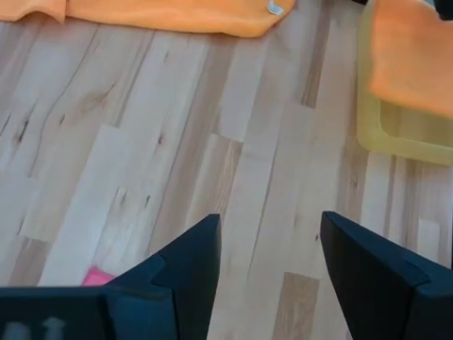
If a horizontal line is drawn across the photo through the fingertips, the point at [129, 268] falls below it.
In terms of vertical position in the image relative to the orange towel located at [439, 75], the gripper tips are further down.
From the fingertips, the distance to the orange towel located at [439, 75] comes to 0.38 meters.
